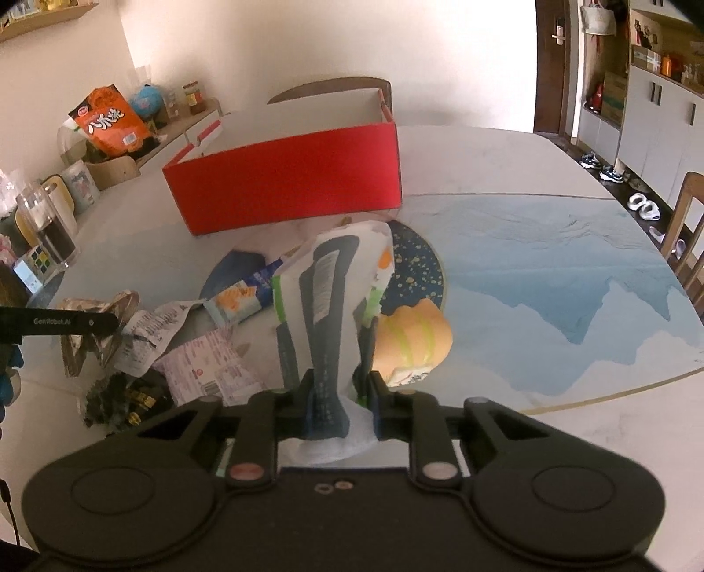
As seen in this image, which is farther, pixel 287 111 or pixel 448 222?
pixel 287 111

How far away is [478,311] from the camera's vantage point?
0.26 metres

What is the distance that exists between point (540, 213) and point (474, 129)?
31.0cm

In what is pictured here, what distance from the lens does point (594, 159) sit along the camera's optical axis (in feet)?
6.06

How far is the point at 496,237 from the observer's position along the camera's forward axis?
0.32 meters

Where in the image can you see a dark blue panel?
[334, 299]

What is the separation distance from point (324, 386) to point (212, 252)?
312mm

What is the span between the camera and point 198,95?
1002mm

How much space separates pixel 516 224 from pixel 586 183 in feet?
0.68

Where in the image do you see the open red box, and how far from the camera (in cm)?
(290, 175), 34.1 cm

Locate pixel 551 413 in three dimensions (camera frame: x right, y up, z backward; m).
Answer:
(0.142, -0.079, -0.183)

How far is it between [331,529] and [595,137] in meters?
3.08

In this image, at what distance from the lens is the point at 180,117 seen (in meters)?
1.07

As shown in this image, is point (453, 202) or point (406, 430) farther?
point (453, 202)

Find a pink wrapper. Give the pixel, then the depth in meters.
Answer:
[206, 365], 0.205 meters

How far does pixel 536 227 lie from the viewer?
31.9cm

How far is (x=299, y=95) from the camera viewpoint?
1.00m

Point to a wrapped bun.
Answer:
(413,339)

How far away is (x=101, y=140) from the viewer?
25.27 inches

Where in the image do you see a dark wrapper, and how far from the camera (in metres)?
(118, 398), 0.205 metres

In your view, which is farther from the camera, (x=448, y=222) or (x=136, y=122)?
(x=136, y=122)

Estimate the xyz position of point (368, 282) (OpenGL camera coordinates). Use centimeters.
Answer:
(0.9, 0.6, -12.8)
